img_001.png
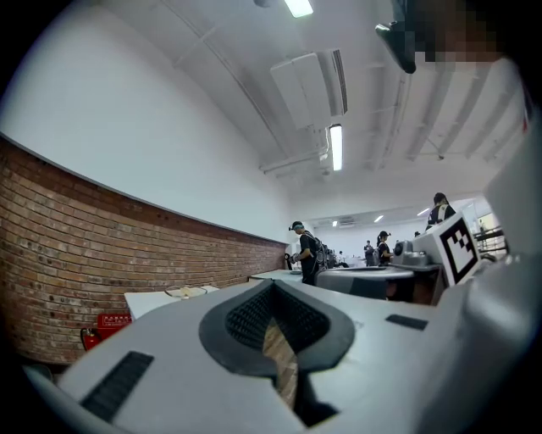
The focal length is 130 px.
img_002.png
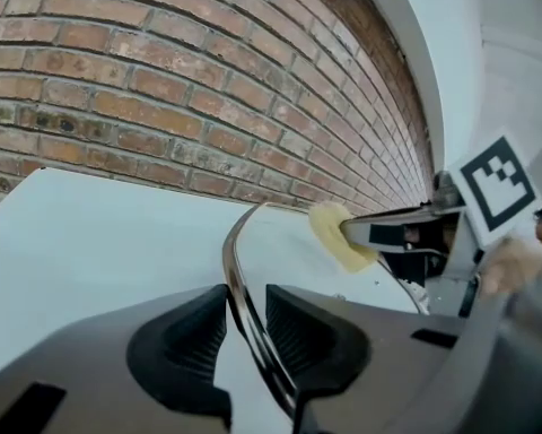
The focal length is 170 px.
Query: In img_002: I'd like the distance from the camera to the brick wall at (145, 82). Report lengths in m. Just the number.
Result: 0.21
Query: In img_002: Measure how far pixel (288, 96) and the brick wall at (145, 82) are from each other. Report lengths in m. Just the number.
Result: 0.32
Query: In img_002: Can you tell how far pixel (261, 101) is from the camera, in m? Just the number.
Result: 0.34
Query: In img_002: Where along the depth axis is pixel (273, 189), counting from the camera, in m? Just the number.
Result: 0.52
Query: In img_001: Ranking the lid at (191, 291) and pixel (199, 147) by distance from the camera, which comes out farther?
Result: pixel (199, 147)
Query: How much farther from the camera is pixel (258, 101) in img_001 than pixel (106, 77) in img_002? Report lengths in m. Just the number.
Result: 1.45
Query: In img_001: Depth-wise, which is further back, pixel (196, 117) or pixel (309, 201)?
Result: pixel (309, 201)
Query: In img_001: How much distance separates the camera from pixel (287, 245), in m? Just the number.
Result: 3.74
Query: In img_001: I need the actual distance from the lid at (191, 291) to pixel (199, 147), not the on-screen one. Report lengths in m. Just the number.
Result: 1.45
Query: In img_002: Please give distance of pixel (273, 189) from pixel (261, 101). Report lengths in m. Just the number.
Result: 0.26
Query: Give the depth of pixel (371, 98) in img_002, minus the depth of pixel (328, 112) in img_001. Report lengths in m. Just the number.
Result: -0.82
